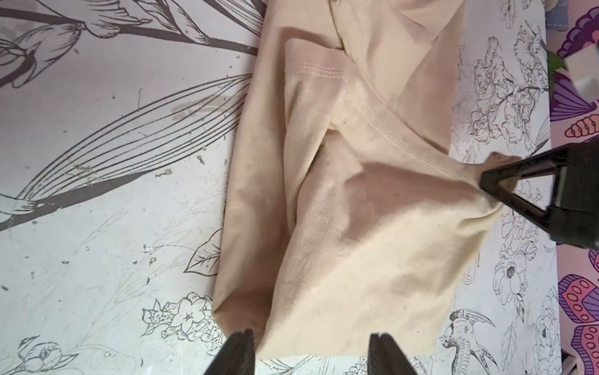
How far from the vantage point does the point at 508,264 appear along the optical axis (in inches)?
17.28

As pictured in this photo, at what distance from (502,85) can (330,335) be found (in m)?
0.39

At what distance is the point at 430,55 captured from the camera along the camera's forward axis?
1.059 feet

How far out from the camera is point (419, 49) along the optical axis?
11.24 inches

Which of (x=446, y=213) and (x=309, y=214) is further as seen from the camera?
(x=446, y=213)

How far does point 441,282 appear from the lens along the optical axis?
0.27 meters

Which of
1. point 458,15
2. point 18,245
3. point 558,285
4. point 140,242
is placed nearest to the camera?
point 18,245

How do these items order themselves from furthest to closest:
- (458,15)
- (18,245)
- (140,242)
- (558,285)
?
(558,285)
(458,15)
(140,242)
(18,245)

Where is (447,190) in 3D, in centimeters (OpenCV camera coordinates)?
(11.8, 0.2, 25.8)

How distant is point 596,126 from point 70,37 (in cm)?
69.1

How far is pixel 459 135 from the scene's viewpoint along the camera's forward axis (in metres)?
0.37

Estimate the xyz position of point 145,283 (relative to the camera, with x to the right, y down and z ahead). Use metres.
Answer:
(-0.087, 0.050, 0.196)

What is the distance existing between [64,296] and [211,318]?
80 millimetres

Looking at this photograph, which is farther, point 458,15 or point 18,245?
point 458,15

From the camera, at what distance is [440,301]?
0.27m

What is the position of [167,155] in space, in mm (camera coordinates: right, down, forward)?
(-78, -18, 199)

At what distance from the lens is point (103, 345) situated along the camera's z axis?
0.19 meters

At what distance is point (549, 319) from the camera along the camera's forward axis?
0.52m

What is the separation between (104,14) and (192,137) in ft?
0.25

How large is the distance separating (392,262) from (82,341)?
0.18 m

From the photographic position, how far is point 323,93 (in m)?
0.20

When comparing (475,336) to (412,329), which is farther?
(475,336)

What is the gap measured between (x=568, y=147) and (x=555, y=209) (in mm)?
40
